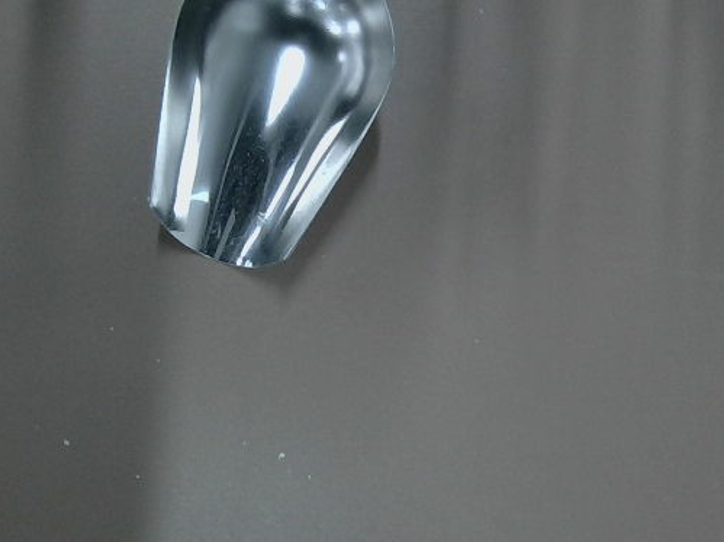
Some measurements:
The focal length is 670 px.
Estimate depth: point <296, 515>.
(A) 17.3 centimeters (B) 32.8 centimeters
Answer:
B
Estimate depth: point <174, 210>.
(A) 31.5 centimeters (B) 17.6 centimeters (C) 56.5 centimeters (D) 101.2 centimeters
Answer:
A
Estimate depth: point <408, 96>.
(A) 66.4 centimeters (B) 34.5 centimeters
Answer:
B
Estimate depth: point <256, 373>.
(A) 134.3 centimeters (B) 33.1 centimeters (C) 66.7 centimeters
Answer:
B
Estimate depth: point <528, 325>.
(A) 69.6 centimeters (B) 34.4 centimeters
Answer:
B
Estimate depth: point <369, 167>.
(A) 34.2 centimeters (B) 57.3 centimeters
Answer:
A
